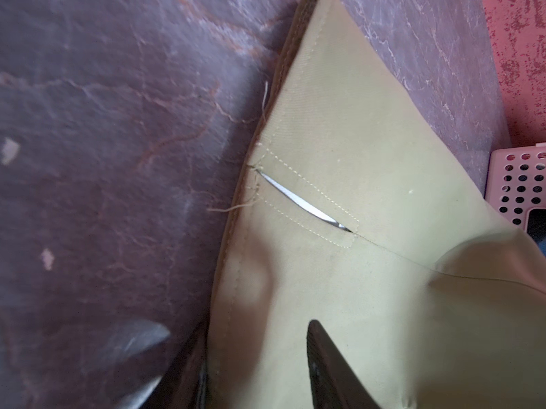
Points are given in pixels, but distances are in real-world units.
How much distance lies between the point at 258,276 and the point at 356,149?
0.078 meters

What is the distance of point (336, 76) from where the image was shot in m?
0.107

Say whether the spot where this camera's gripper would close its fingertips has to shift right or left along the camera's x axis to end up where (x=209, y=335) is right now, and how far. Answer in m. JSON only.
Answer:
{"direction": "left", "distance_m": 0.020}

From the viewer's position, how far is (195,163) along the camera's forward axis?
0.289 ft

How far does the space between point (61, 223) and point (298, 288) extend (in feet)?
0.335

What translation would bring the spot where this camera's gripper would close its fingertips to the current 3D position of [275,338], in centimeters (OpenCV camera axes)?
(0.7, 1.5, 2.3)

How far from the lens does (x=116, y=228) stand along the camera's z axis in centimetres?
7.3

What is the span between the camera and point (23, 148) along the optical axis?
0.058 meters

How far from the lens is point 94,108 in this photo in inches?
2.64

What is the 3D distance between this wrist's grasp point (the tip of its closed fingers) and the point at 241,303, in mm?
13

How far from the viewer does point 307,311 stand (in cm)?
12.8

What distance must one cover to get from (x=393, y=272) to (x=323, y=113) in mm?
124

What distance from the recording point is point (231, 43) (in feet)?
0.307

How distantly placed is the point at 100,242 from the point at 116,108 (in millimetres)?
41

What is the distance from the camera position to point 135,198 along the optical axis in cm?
7.6

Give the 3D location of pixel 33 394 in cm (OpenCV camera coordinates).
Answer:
(-7.0, 5.2, 6.3)

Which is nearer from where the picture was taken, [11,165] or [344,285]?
[11,165]

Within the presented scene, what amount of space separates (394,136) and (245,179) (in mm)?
94

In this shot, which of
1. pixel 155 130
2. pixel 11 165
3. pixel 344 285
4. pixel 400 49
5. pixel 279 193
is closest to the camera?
pixel 11 165

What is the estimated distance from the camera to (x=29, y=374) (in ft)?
0.204

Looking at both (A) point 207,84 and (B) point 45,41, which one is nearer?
(B) point 45,41

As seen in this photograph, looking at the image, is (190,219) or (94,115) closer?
(94,115)

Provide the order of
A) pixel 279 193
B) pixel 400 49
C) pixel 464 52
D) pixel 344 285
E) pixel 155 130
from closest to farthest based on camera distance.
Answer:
pixel 155 130, pixel 279 193, pixel 344 285, pixel 400 49, pixel 464 52

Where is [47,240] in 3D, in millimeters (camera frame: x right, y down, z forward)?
(-66, 10, 62)

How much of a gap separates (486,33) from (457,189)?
0.846 ft

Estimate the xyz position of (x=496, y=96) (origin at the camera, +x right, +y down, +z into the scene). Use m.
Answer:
(0.347, -0.158, 0.382)

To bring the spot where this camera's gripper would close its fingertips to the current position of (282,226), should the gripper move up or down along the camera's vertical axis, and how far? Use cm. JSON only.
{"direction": "up", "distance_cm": 4.0}
